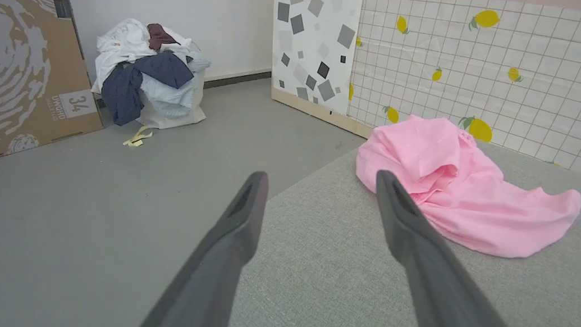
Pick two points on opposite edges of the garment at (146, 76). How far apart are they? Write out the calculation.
True span ≈ 36.5 cm
Opposite edges: (106, 105), (176, 56)
Span in pixels = √((176 − 106)² + (105 − 56)²) = 85 px
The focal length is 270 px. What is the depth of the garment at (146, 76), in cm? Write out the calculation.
Depth = focal length × true span ÷ span in pixels = 270 × 36.5 ÷ 85 = 115.9 cm
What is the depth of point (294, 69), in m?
1.477
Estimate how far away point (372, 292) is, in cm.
23.6
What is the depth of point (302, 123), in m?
1.470
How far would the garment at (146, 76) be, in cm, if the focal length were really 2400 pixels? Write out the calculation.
Depth = focal length × true span ÷ span in pixels = 2400 × 36.5 ÷ 85 = 1030.6 cm
